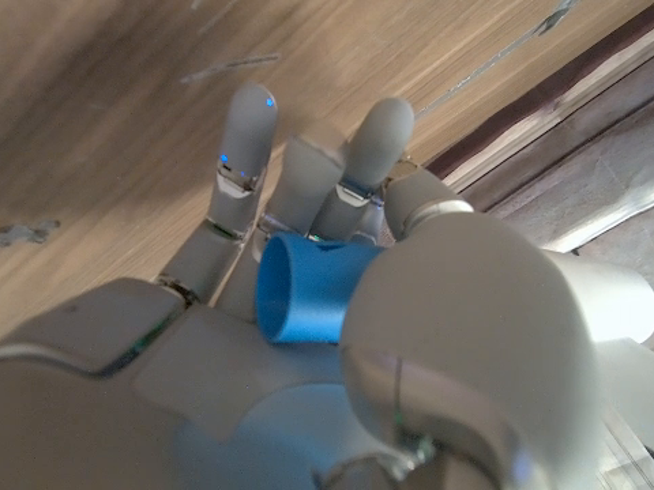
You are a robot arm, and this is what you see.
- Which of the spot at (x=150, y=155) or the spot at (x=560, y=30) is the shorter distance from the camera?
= spot at (x=150, y=155)
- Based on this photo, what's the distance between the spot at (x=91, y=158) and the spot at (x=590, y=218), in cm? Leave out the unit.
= 59.3
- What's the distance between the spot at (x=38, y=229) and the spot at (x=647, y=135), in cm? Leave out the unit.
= 66.0
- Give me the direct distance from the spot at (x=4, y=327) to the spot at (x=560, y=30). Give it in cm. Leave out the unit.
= 50.0
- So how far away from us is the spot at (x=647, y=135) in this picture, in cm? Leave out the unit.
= 43.7
